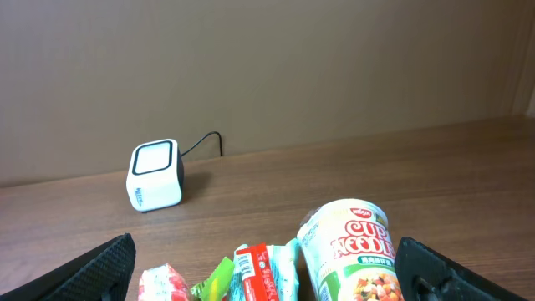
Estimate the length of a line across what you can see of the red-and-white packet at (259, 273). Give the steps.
Real size ≈ 2.9 cm
Endpoints: (243, 278), (271, 271)
Size in the image = √((271 − 243)² + (278 − 271)²) = 29 px
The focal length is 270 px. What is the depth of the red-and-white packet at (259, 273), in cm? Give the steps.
Distance = focal length × real size ÷ size in the image = 270 × 2.9 ÷ 29 = 27.0 cm
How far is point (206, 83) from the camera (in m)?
0.582
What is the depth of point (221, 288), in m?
0.259
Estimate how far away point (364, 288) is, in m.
0.207
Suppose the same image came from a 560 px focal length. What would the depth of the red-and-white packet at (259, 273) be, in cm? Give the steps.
Distance = focal length × real size ÷ size in the image = 560 × 2.9 ÷ 29 = 56.0 cm
